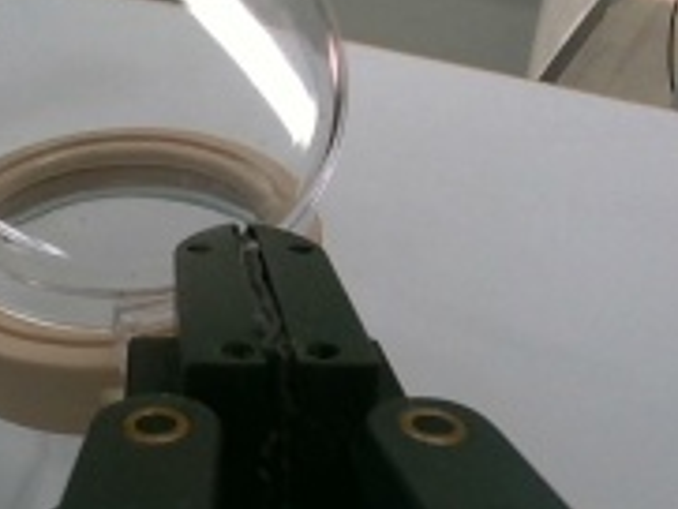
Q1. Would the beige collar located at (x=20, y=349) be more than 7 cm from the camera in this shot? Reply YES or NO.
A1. YES

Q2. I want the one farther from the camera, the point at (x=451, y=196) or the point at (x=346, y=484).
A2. point at (x=451, y=196)

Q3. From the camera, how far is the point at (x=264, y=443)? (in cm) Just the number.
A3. 8.2

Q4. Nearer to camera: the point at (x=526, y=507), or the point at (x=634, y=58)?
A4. point at (x=526, y=507)

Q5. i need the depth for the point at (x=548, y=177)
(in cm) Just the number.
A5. 36.9

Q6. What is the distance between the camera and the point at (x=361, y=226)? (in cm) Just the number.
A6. 32.9

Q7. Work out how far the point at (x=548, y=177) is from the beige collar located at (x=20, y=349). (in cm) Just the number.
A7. 29.3

